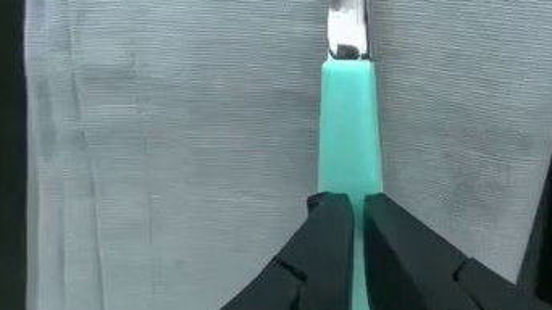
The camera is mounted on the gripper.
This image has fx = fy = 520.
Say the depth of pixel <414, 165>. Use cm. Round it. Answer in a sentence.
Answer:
The distance between the lens and pixel <414, 165> is 12 cm.
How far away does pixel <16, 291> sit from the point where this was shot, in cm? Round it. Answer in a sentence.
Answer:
From where the picture was taken, pixel <16, 291> is about 16 cm away.
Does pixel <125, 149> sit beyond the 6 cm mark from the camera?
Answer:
yes
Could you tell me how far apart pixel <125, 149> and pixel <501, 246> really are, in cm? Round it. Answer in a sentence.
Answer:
The distance separating pixel <125, 149> and pixel <501, 246> is roughly 9 cm.
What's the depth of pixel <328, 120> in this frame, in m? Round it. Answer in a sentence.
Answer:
Pixel <328, 120> sits 0.10 m from the camera.
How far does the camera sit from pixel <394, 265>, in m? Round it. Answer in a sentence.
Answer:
Seen from the camera, pixel <394, 265> lies at a depth of 0.08 m.
